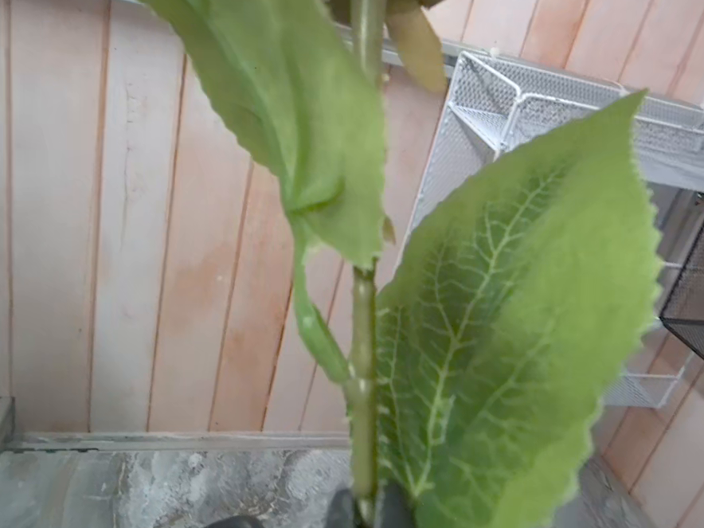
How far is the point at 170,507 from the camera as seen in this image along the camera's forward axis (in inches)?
20.91

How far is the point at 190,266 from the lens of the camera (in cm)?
56.7

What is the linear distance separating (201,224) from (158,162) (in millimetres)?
72

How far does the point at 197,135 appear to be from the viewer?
0.508 m

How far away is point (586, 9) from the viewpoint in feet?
1.741

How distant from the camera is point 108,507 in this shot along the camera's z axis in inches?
20.31

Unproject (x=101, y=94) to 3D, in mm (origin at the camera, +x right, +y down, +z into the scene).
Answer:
(-224, -143, 474)

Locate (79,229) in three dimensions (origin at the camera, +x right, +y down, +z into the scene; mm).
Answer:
(-264, -33, 526)

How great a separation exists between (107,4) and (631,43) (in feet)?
1.729

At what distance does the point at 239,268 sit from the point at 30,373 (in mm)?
239

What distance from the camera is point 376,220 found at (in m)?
0.079

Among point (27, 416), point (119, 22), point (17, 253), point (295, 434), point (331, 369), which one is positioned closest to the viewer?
point (331, 369)

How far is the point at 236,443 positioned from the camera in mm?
619

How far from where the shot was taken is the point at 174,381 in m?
0.626

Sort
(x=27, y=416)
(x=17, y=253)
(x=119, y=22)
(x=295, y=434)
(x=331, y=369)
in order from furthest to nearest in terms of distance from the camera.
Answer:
(x=295, y=434) → (x=27, y=416) → (x=17, y=253) → (x=119, y=22) → (x=331, y=369)

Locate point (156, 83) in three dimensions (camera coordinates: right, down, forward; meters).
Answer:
(-0.177, -0.154, 0.479)

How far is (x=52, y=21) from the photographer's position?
44.0 centimetres

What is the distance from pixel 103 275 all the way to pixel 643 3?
0.624 m

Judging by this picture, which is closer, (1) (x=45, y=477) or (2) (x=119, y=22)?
(2) (x=119, y=22)

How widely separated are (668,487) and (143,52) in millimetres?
774

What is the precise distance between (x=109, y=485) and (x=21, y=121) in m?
0.324

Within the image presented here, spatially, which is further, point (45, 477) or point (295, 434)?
point (295, 434)

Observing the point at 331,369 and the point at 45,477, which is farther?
the point at 45,477
